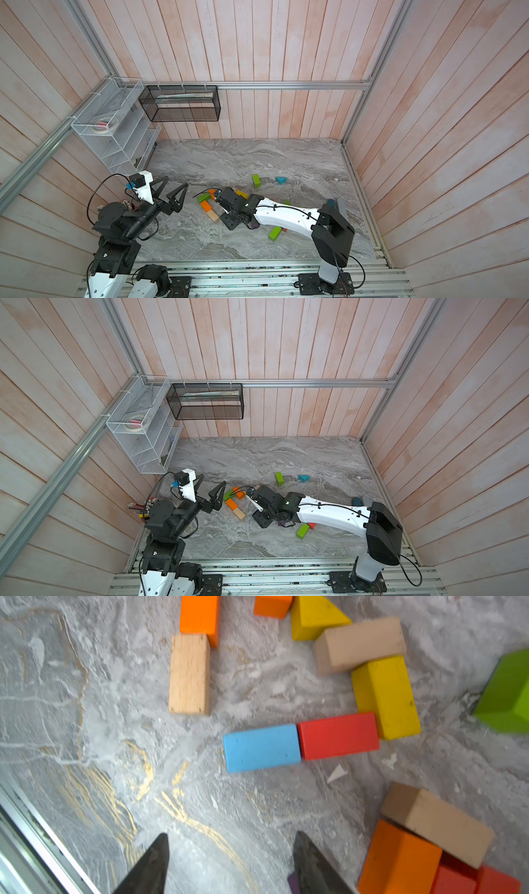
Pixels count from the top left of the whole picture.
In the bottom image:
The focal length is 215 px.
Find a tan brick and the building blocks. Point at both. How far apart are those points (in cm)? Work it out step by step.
Tan brick: pixel (188, 674), depth ~ 17.0 cm
Building blocks: pixel (338, 736), depth ~ 16.5 cm
Gap across the image ~ 12.5 cm
Depth gap = 17.0 - 16.5 = 0.5 cm
Straight-line distance = sqrt(gap across the image**2 + depth gap**2) = sqrt(12.5**2 + 0.5**2) = 12.5 cm
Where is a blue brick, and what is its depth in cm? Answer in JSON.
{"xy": [261, 748], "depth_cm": 16.5}
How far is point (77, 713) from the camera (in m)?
0.198
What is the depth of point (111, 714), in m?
0.197
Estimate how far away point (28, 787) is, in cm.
19.4
